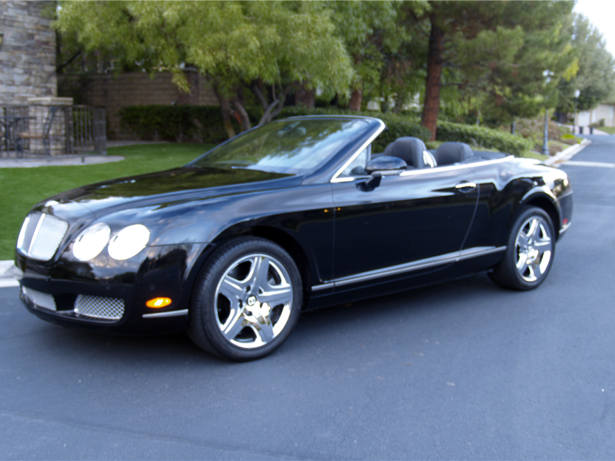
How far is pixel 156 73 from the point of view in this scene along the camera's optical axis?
2310 centimetres

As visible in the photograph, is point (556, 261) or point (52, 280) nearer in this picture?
point (52, 280)

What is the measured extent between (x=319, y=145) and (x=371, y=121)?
49cm

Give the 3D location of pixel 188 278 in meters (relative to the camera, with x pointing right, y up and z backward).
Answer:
(-0.69, -0.28, -3.63)

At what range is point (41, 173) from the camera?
10937mm

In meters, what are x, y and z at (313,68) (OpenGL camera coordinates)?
(0.10, 2.72, -10.52)

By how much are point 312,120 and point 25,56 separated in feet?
44.6

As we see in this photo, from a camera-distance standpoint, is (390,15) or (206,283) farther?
(390,15)

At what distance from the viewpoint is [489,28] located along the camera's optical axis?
1666cm

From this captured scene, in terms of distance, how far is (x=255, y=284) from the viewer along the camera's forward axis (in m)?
3.93

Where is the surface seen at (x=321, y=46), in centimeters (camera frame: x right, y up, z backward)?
(23, 301, -1024)

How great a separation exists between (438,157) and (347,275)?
5.70ft

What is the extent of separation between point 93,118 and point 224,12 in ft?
19.8

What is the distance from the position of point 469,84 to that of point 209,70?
1159cm

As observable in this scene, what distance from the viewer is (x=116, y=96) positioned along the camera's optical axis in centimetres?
2398

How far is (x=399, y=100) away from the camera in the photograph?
77.2ft

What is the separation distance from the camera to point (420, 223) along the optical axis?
468cm

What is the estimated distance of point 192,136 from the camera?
21551 millimetres

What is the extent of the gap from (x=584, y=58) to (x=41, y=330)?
173 ft

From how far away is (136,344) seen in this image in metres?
4.23

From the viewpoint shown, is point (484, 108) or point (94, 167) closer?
point (94, 167)

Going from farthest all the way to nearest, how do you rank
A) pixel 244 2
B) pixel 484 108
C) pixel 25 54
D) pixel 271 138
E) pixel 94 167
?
pixel 484 108, pixel 25 54, pixel 94 167, pixel 244 2, pixel 271 138

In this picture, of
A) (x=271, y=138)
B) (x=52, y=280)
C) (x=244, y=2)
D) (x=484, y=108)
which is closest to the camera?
(x=52, y=280)
